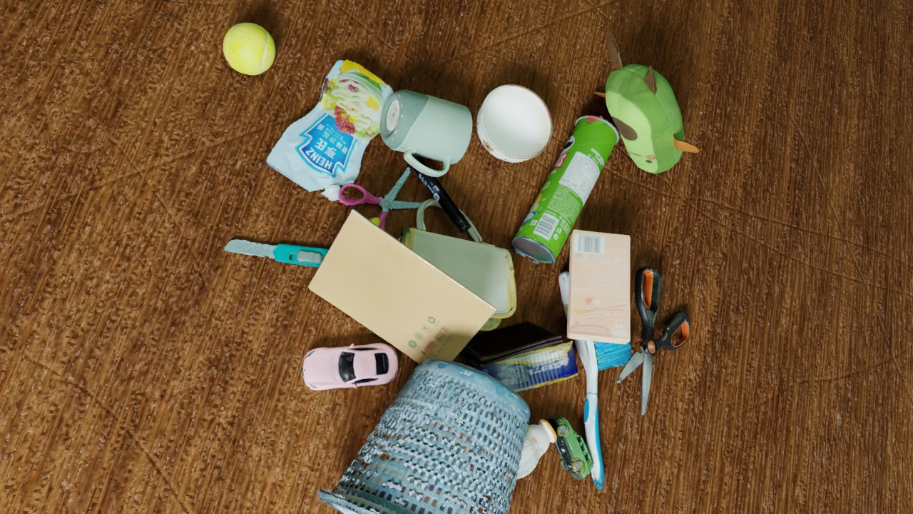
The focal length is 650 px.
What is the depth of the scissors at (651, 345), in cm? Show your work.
Opposite edges: (662, 284), (640, 411)
Real size across the view ≈ 18.9 cm
Size in the image = √((662 - 640)² + (411 - 284)²) = 129 px
Depth = focal length × real size / size in the image = 650 × 18.9 / 129 = 95.2 cm
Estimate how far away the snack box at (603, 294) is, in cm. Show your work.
Opposite edges: (599, 232), (598, 341)
Real size across the view ≈ 15.3 cm
Size in the image = √((599 - 598)² + (341 - 232)²) = 109 px
Depth = focal length × real size / size in the image = 650 × 15.3 / 109 = 91.2 cm
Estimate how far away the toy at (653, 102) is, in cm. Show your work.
Opposite edges: (607, 33), (676, 163)
Real size across the view ≈ 22.0 cm
Size in the image = √((676 - 607)² + (163 - 33)²) = 147 px
Depth = focal length × real size / size in the image = 650 × 22.0 / 147 = 97.3 cm
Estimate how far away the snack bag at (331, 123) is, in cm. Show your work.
Opposite edges: (375, 75), (299, 186)
Real size across the view ≈ 18.2 cm
Size in the image = √((375 - 299)² + (186 - 75)²) = 135 px
Depth = focal length × real size / size in the image = 650 × 18.2 / 135 = 87.6 cm
